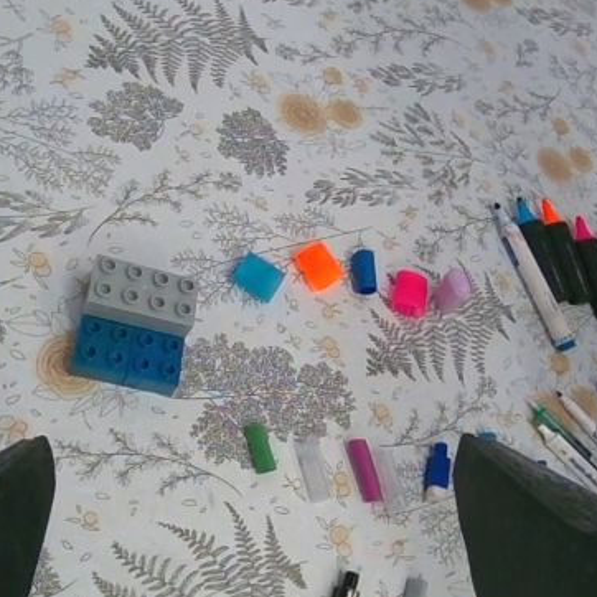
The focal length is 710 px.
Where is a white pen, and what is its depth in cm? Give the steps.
Pixel: (515, 243)
Opposite edges: (494, 203), (568, 350)
Size in the image = √((568 - 494)² + (350 - 203)²) = 165 px
True size ≈ 14.0 cm
Depth = focal length × true size / size in the image = 710 × 14.0 / 165 = 60.2 cm
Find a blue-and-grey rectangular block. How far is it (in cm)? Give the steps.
Pixel: (141, 296)
Opposite edges: (89, 283), (195, 309)
Size in the image = √((195 - 89)² + (309 - 283)²) = 109 px
True size ≈ 6.3 cm
Depth = focal length × true size / size in the image = 710 × 6.3 / 109 = 41.0 cm
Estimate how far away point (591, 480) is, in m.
0.537
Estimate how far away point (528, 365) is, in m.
0.565
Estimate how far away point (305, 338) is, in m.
0.495
